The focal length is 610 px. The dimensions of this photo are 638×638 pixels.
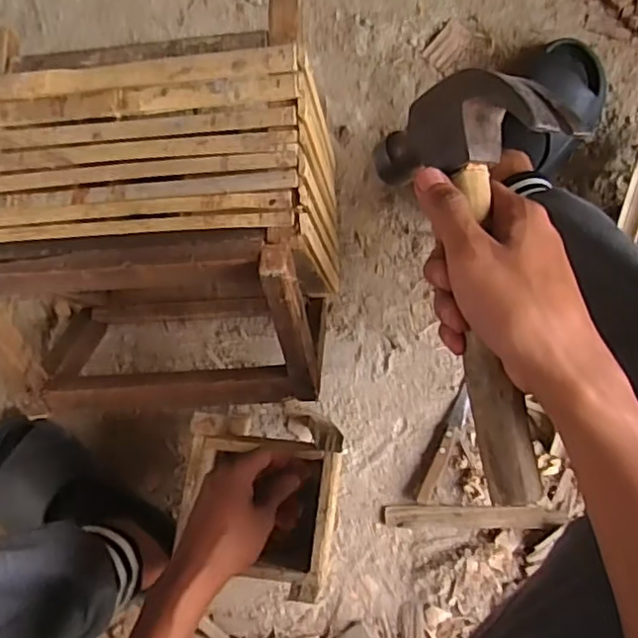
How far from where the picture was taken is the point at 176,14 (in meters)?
0.757

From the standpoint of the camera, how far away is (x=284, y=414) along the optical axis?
0.721m

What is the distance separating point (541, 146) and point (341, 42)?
0.280 m

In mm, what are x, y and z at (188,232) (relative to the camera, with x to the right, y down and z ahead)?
(-102, -74, 517)

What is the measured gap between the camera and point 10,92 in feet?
1.839

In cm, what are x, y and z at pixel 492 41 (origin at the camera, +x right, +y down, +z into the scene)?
(21.9, -34.2, 71.4)

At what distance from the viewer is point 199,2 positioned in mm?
756

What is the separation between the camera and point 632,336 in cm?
36.8

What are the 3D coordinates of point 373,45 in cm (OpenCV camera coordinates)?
(7.5, -33.9, 73.3)

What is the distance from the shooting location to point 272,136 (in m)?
0.514

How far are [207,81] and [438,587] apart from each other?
1.845 feet

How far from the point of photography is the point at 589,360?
256 mm

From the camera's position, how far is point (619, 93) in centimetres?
68.4

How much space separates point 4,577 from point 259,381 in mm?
239

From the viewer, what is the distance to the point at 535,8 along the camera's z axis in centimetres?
70.8

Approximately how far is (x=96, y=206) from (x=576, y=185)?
53.8cm
